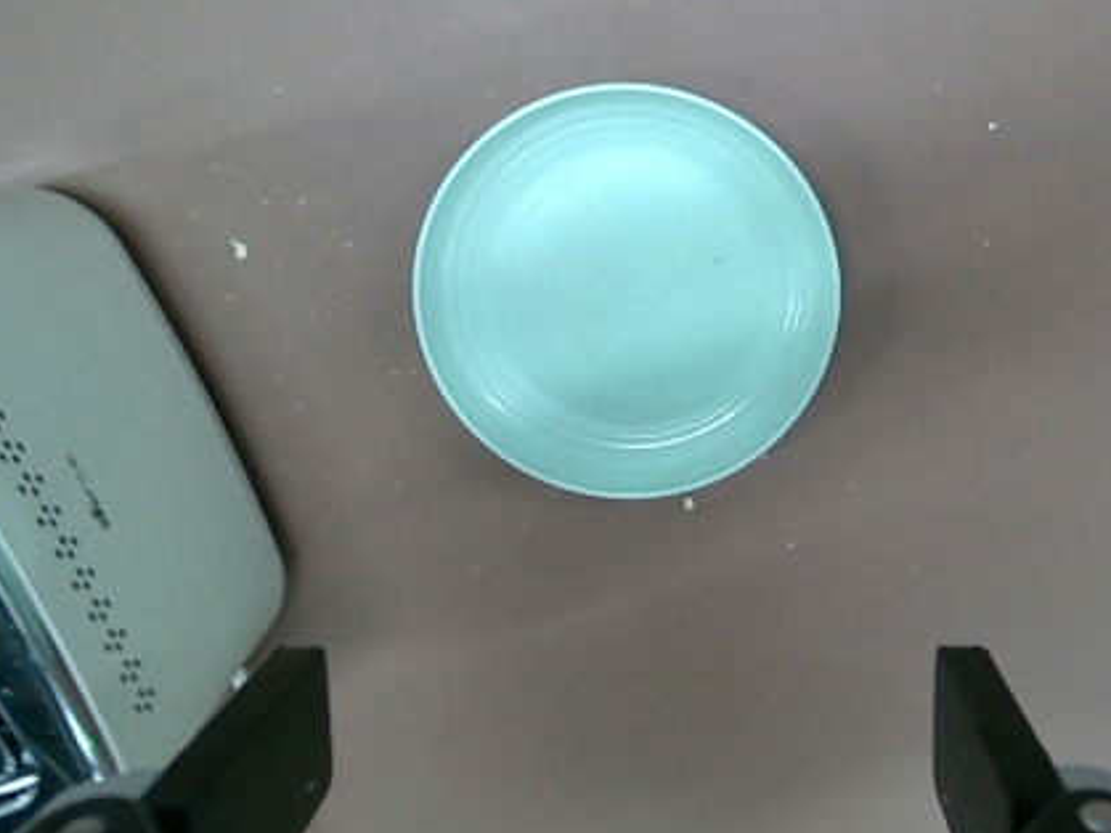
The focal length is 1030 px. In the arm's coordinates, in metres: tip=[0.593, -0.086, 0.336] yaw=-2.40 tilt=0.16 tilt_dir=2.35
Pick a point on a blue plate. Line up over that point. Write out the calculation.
Blue plate: at (629, 266)
Going straight down, the gripper lands at: (673, 237)
Error right in the picture ≈ -0.021 m
Error up in the picture ≈ -0.013 m
Picture right, in the arm's axes = (cos(yaw), sin(yaw)) = (cos(-2.40), sin(-2.40)) = (-0.737, -0.675)
Picture up, in the arm's axes = (-sin(yaw), cos(yaw)) = (0.675, -0.737)
Move = error right × picture right + error up × picture up = -0.021 × (-0.737, -0.675) + (-0.013) × (0.675, -0.737) = (0.007, 0.024) m
New position = tip + move = (0.593, -0.086) + (0.007, 0.024) = (0.600, -0.062) m
Distance to move = √(0.007² + 0.024²) = 0.025 m
Lined up to begin with (within 0.02 m)? 0.025 ≥ 0.02, so no
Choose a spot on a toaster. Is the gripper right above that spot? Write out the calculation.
Toaster: at (64, 574)
Going straight down, the gripper lands at: (673, 237)
Error right in the picture ≈ -0.216 m
Error up in the picture ≈ -0.084 m
Picture right, in the arm's axes = (cos(yaw), sin(yaw)) = (cos(-2.40), sin(-2.40)) = (-0.737, -0.675)
Picture up, in the arm's axes = (-sin(yaw), cos(yaw)) = (0.675, -0.737)
Move = error right × picture right + error up × picture up = -0.216 × (-0.737, -0.675) + (-0.084) × (0.675, -0.737) = (0.102, 0.208) m
New position = tip + move = (0.593, -0.086) + (0.102, 0.208) = (0.695, 0.122) m
Distance to move = √(0.102² + 0.208²) = 0.232 m
Lined up (within 0.02 m)? 0.232 ≥ 0.02, so no
